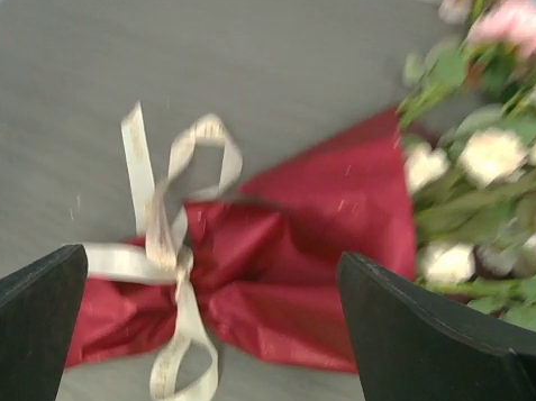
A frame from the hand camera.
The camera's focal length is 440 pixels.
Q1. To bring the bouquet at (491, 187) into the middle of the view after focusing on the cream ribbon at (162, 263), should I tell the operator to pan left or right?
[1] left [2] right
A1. 2

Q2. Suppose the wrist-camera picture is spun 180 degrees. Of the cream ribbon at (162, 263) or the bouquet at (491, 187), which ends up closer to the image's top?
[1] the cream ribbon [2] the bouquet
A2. 1

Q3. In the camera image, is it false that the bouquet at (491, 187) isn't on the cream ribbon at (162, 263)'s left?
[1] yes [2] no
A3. 2

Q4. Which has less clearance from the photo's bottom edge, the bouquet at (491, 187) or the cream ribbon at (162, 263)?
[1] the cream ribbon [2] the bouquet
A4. 1

